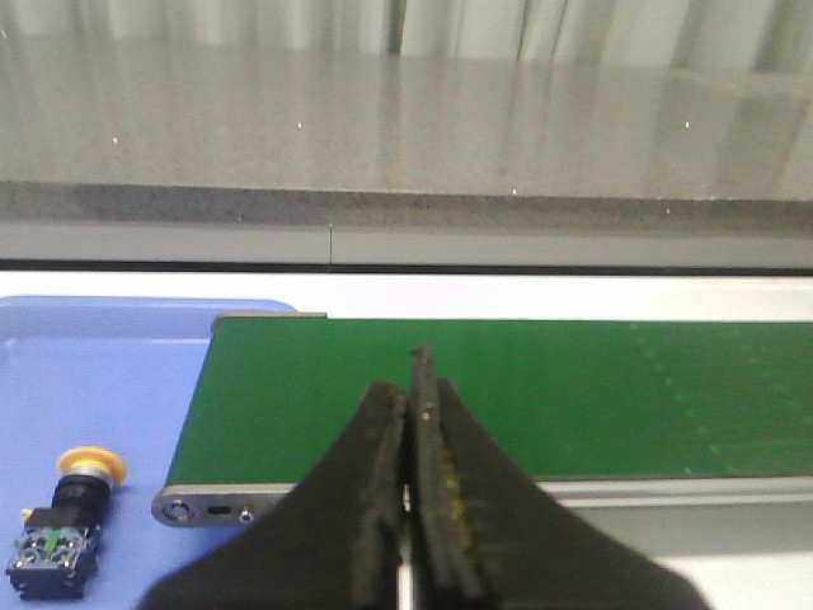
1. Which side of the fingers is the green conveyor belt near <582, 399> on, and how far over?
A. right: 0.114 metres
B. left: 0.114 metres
A
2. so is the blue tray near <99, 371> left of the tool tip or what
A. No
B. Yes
B
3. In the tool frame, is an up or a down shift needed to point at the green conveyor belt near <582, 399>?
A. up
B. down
B
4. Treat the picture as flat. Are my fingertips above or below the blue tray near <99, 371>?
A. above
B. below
B
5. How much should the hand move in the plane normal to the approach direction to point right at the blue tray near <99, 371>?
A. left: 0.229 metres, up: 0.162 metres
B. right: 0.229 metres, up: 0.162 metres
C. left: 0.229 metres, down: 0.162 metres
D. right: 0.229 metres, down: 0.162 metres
C
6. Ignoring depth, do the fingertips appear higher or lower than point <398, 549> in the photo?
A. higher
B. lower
A
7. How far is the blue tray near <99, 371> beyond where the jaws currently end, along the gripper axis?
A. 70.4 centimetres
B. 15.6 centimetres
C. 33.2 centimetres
C
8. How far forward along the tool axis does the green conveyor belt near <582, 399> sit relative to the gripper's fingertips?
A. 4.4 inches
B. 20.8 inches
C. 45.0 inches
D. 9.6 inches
D
